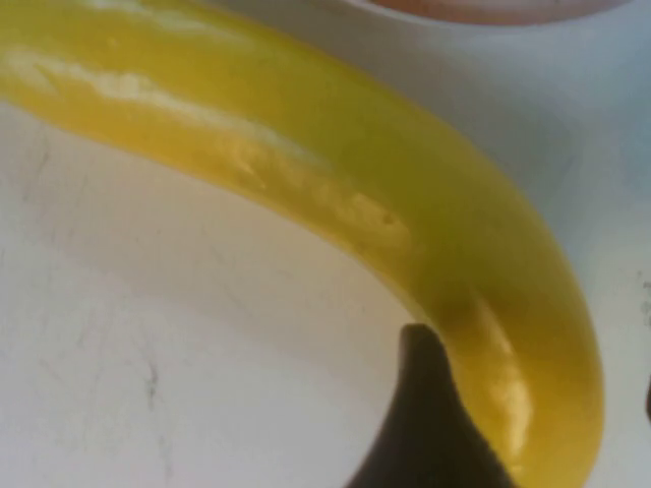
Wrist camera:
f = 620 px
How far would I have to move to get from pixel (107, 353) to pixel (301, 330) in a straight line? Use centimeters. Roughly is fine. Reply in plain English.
The 3D distance between pixel (107, 353) and pixel (301, 330) comes to 5 cm.

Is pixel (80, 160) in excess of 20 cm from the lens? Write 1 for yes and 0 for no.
0

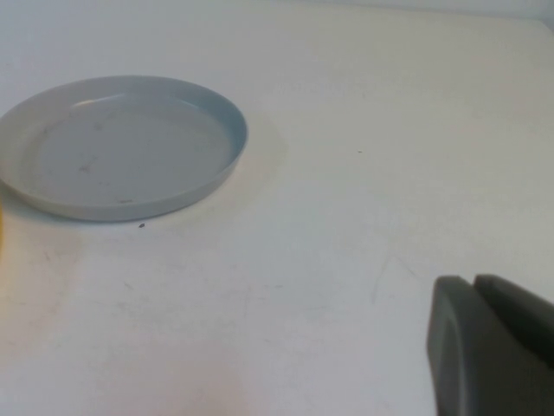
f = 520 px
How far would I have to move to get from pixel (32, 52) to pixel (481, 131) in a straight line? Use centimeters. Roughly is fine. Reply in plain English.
The 3D distance between pixel (32, 52) and pixel (481, 131) comes to 46 cm.

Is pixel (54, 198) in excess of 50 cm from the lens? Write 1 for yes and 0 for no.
0

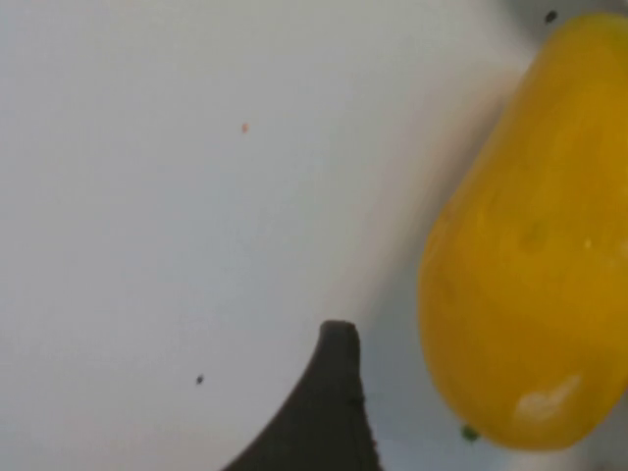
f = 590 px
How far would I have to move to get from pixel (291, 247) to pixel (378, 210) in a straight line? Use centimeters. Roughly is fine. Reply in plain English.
The 3D distance between pixel (291, 247) and pixel (378, 210) comes to 4 cm.

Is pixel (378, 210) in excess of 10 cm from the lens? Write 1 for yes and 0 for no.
1

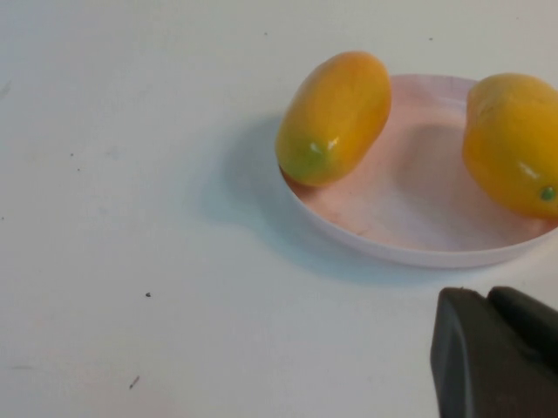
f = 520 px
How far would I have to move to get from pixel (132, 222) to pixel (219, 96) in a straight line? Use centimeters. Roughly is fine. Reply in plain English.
The 3D distance between pixel (132, 222) and pixel (219, 96) comes to 15 cm.

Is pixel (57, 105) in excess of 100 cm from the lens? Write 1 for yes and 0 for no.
0

